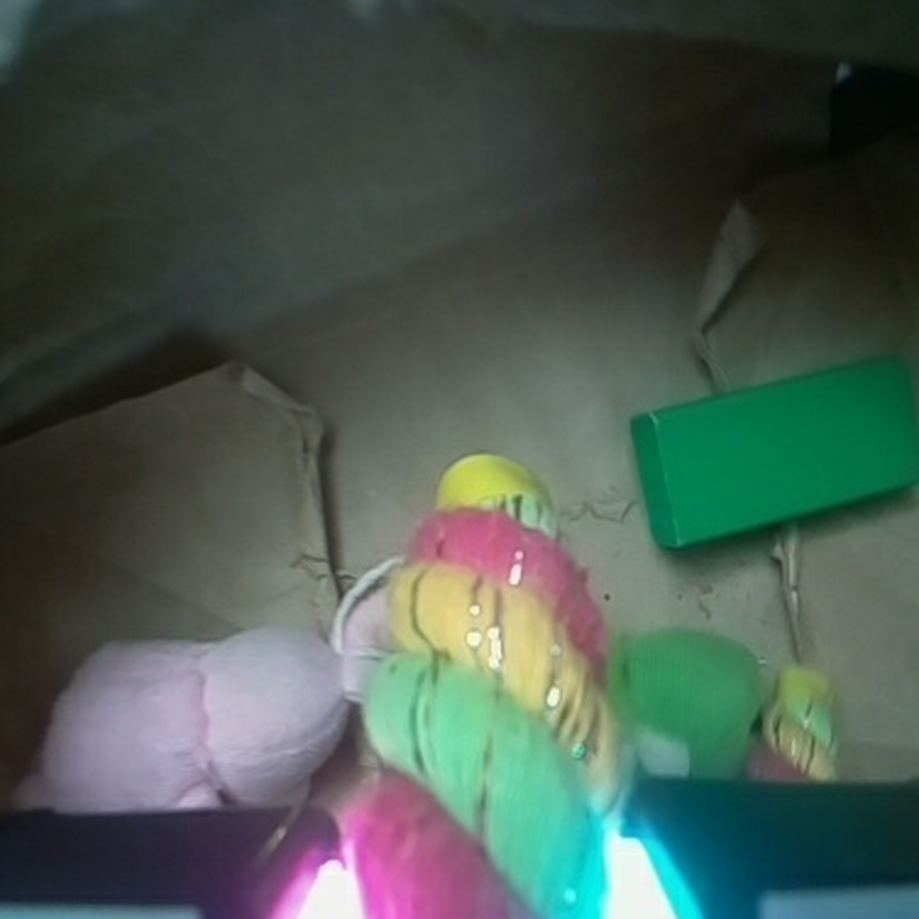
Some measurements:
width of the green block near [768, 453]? Around 0.030 metres
